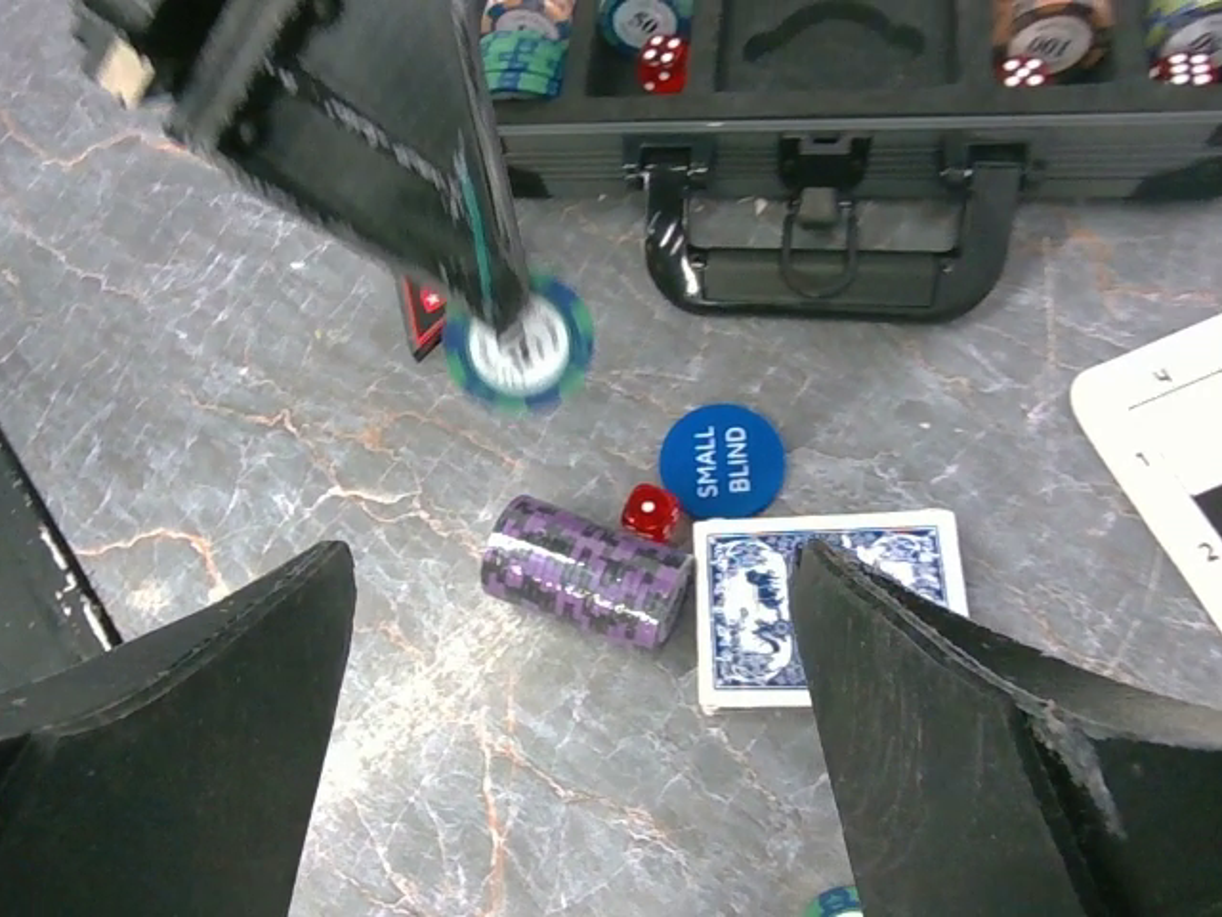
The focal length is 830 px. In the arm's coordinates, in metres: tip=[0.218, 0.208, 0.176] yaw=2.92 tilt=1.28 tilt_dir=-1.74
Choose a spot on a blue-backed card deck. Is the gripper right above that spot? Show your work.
Blue-backed card deck: at (749, 667)
Going straight down, the gripper lands at: (656, 678)
Gap right in the picture ≈ 0.034 m
Gap up in the picture ≈ 0.000 m
Picture right, in the arm's axes = (cos(yaw), sin(yaw)) = (cos(2.92), sin(2.92)) = (-0.976, 0.220)
Picture up, in the arm's axes = (-sin(yaw), cos(yaw)) = (-0.220, -0.976)
Move = gap right × picture right + gap up × picture up = 0.034 × (-0.976, 0.220) + 0.000 × (-0.220, -0.976) = (-0.033, 0.007) m
Target = tip + move = (0.218, 0.208) + (-0.033, 0.007) = (0.185, 0.215) m
Distance to move = √((-0.033)² + 0.007²) = 0.034 m
Lined up (within 0.02 m)? 0.034 ≥ 0.02, so no
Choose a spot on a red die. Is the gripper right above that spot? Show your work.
Red die: at (648, 516)
Going straight down, the gripper lands at: (656, 678)
Gap right in the picture ≈ 0.001 m
Gap up in the picture ≈ 0.057 m
Picture right, in the arm's axes = (cos(yaw), sin(yaw)) = (cos(2.92), sin(2.92)) = (-0.976, 0.220)
Picture up, in the arm's axes = (-sin(yaw), cos(yaw)) = (-0.220, -0.976)
Move = gap right × picture right + gap up × picture up = 0.001 × (-0.976, 0.220) + 0.057 × (-0.220, -0.976) = (-0.014, -0.055) m
Target = tip + move = (0.218, 0.208) + (-0.014, -0.055) = (0.204, 0.153) m
Distance to move = √((-0.014)² + (-0.055)²) = 0.057 m
Lined up (within 0.02 m)? 0.057 ≥ 0.02, so no
